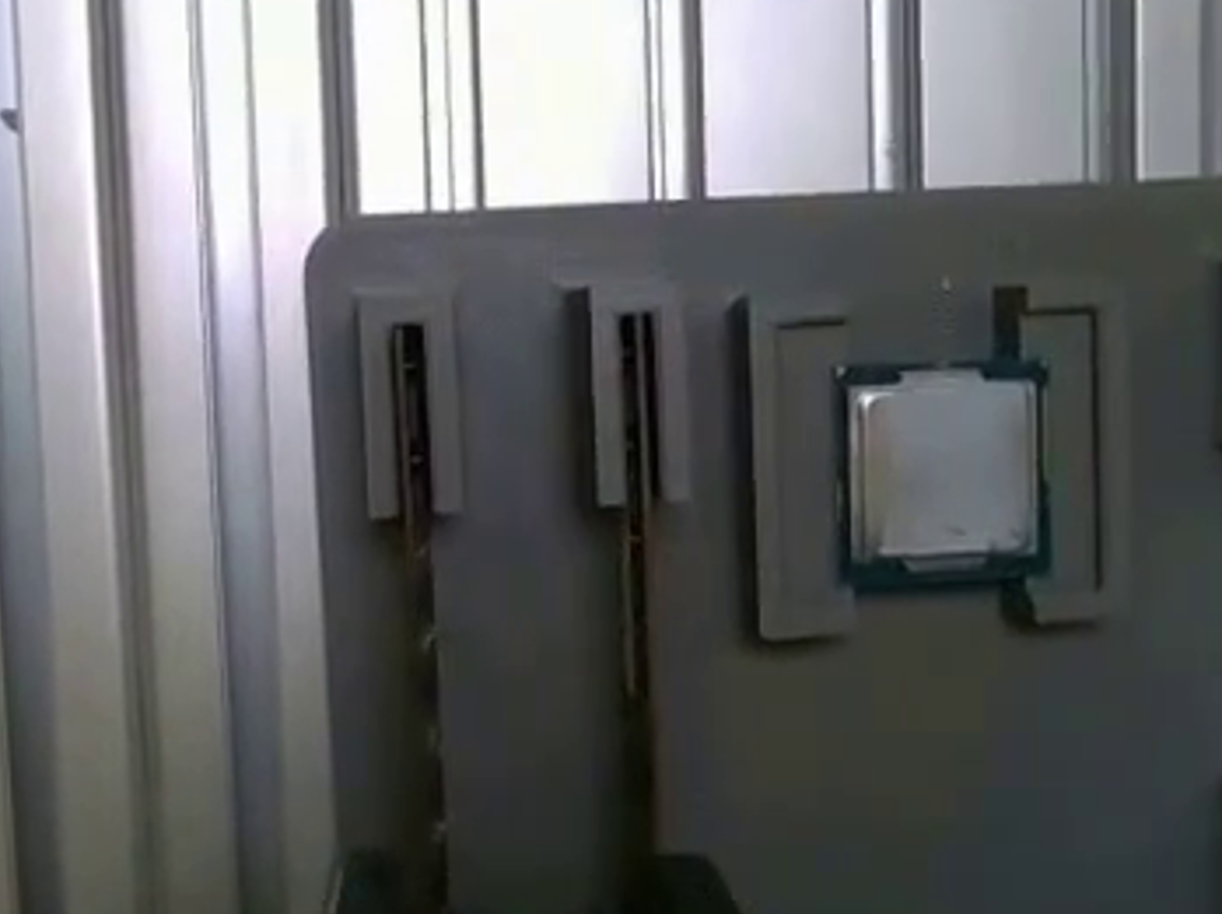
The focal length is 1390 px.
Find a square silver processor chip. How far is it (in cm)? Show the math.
Position in the image: (940, 442)
Opposite edges: (943, 369), (943, 572)
Apparent size = 572 - 369 = 203 px
True size ≈ 3.4 cm
Depth = focal length · true size / apparent size = 1390 · 3.4 / 203 = 23.3 cm
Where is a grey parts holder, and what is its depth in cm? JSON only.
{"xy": [957, 793], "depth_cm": 24.2}
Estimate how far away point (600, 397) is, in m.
0.216
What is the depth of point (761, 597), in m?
0.230
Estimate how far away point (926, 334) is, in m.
0.232
